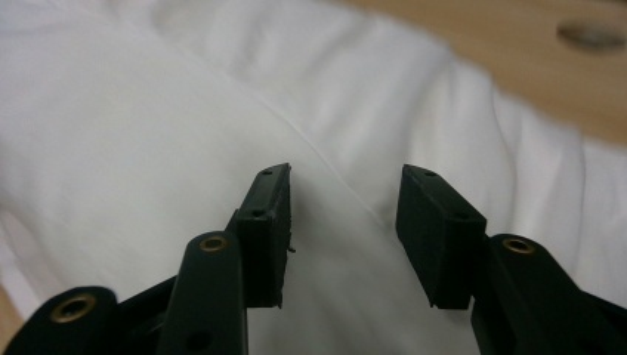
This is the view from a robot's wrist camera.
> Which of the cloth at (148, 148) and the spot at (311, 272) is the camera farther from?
cloth at (148, 148)
